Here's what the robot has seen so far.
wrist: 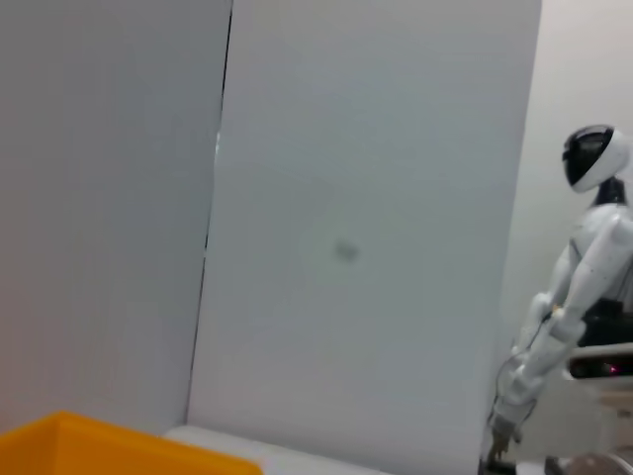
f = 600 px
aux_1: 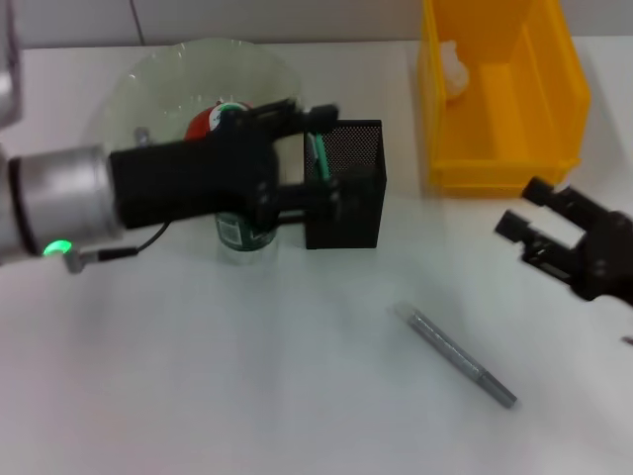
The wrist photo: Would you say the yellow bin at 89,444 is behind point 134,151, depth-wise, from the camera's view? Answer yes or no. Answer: no
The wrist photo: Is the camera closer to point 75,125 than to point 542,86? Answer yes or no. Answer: yes
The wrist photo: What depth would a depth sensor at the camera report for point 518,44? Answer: roughly 74.4 cm
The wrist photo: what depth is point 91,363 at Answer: roughly 62.2 cm
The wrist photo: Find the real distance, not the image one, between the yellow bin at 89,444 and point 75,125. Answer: roughly 27.8 cm
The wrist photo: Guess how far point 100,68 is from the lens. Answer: roughly 57.7 cm
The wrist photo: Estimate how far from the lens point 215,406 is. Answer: roughly 83.6 cm
